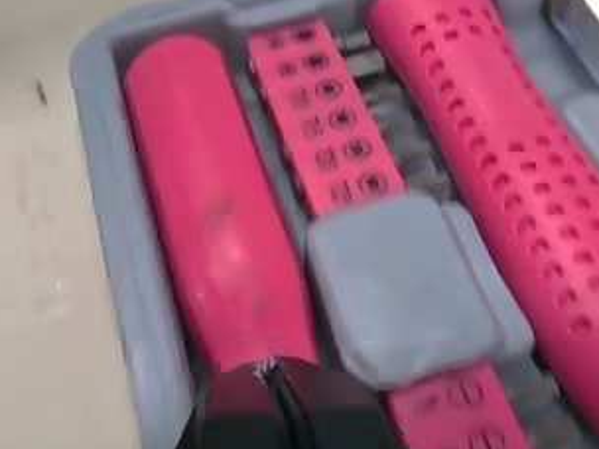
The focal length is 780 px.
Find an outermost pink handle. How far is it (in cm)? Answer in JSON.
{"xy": [219, 241], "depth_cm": 12.9}
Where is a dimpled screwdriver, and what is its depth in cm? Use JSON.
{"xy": [544, 213], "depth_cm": 12.1}
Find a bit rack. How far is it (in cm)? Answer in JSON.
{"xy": [347, 132], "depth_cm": 14.0}
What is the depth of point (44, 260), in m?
0.15
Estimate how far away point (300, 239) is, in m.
0.14
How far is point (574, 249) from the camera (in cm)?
11.7
